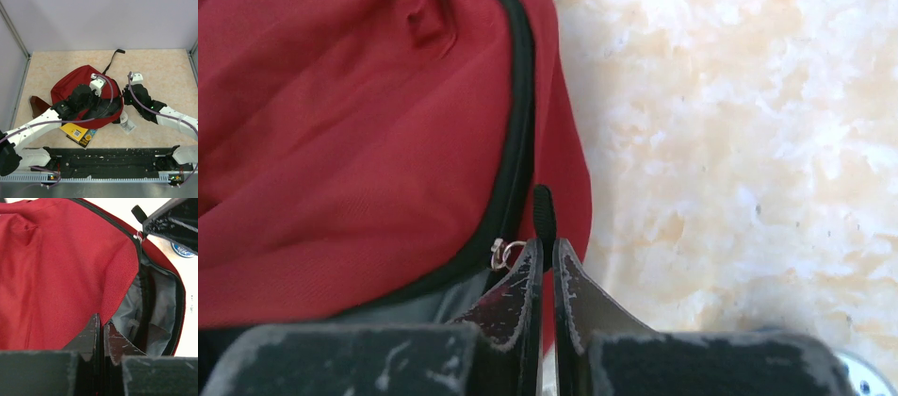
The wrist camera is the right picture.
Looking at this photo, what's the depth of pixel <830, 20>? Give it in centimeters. 27.9
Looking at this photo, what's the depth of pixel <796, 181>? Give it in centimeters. 26.4
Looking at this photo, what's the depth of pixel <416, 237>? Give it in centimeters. 19.0
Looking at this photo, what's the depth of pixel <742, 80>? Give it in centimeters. 28.4
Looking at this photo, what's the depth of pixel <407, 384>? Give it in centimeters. 3.1
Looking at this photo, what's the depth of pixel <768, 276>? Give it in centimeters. 25.7
